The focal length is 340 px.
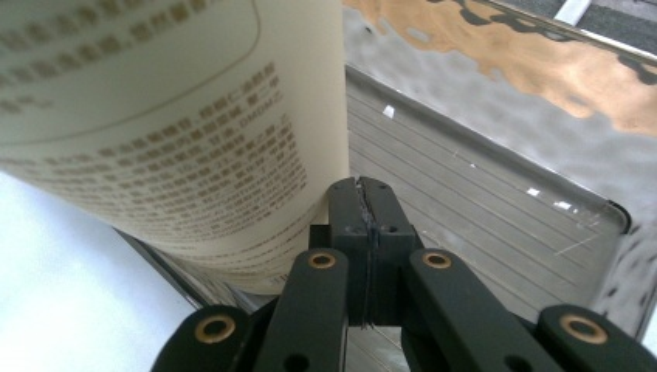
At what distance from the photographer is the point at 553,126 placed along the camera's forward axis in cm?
15.7

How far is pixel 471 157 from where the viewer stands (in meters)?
0.186

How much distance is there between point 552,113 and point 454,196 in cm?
5.8

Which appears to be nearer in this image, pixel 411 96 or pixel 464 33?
pixel 464 33

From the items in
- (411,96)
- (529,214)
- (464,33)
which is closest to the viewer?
(464,33)

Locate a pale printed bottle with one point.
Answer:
(171, 117)

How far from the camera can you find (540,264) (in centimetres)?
15.9

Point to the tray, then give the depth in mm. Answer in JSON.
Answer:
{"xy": [482, 203], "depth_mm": 174}

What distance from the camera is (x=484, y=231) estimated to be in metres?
0.168

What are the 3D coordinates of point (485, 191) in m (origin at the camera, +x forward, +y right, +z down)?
(0.177, 0.084, 0.002)

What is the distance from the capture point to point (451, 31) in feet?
0.499

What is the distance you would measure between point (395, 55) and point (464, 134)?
59 millimetres

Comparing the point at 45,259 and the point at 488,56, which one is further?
the point at 45,259

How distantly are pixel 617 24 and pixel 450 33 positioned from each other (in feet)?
4.429

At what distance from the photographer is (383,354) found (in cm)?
14.9

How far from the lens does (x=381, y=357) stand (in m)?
0.148

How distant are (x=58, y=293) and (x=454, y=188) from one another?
0.700ft

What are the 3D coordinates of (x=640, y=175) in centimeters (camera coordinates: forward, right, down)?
(14.7, 13.8, -0.5)

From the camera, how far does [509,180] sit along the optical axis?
0.584 feet
